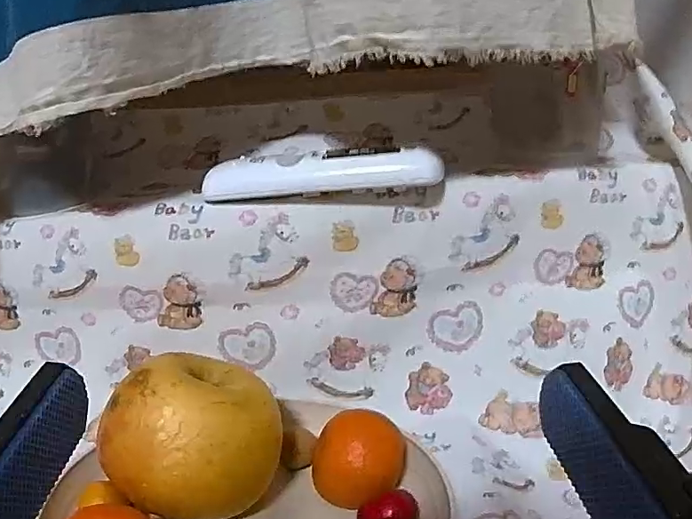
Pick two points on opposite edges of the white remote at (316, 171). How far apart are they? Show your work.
True size ≈ 13.9 cm
Edges: (203, 180), (443, 163)
Apparent size = √((443 - 203)² + (180 - 163)²) = 241 px
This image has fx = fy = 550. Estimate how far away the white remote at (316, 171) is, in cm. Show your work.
Depth = focal length · true size / apparent size = 550 · 13.9 / 241 = 31.7 cm
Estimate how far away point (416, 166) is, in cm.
29.8
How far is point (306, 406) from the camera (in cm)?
30.5
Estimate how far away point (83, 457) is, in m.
0.256
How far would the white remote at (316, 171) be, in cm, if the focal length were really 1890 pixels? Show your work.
Depth = focal length · true size / apparent size = 1890 · 13.9 / 241 = 109.0 cm
